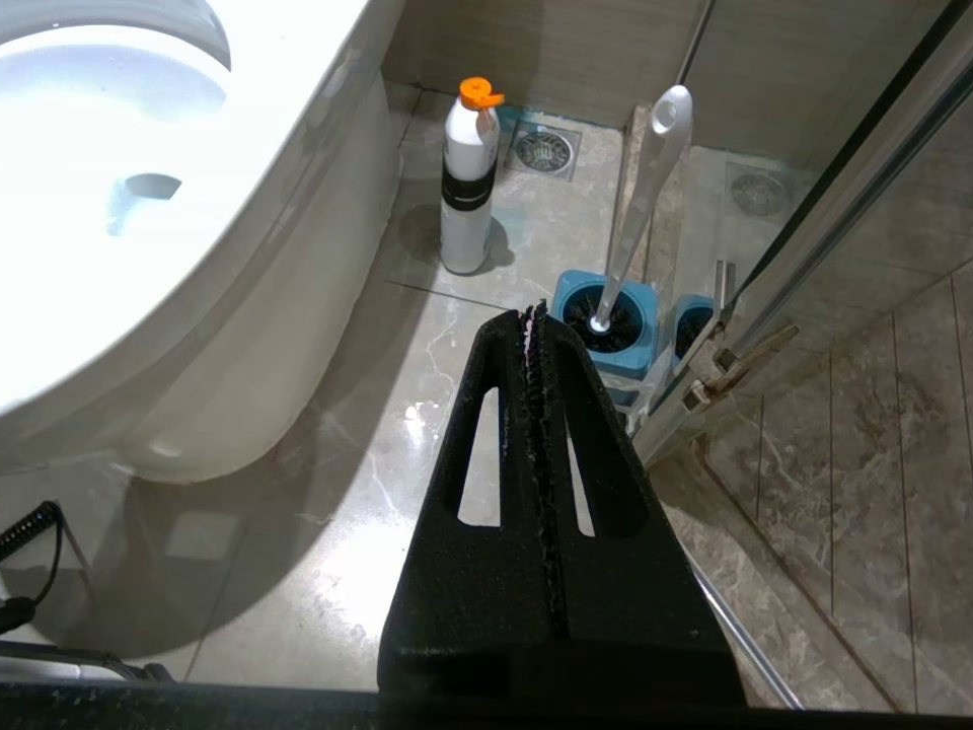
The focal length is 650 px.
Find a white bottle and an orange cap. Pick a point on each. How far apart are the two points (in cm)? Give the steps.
White bottle: pixel (472, 130), depth ≈ 65.6 cm
Orange cap: pixel (477, 89), depth ≈ 63.9 cm
Difference across the image ≈ 3.5 cm
Depth difference = 65.6 - 63.9 = 1.7 cm
Distance = √(difference across the image² + depth difference²) = √(3.5² + 1.7²) = 3.9 cm
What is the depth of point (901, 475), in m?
0.714
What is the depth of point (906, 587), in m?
0.660
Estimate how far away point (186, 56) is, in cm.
53.8
